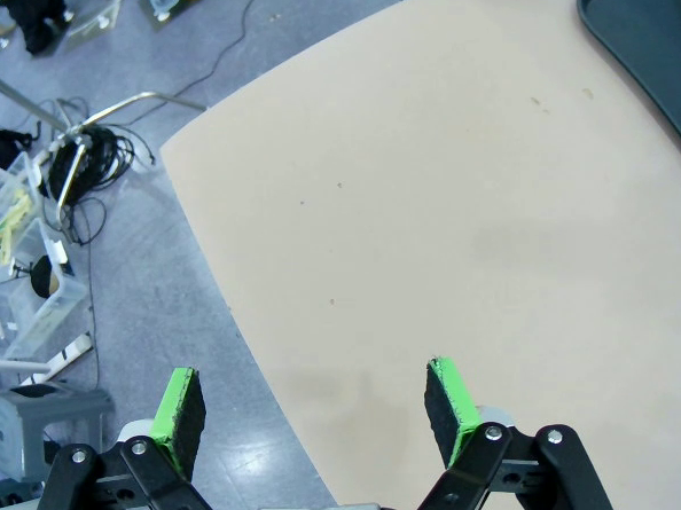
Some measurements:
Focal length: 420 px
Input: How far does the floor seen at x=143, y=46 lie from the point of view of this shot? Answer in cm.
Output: 164.4
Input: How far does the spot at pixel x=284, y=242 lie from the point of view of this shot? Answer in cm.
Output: 34.5
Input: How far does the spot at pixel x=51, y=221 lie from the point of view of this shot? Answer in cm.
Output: 142.3
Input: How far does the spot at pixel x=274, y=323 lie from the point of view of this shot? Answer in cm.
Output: 33.3
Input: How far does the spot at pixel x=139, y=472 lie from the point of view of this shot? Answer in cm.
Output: 8.0
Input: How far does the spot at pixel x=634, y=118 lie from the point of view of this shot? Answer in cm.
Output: 30.6
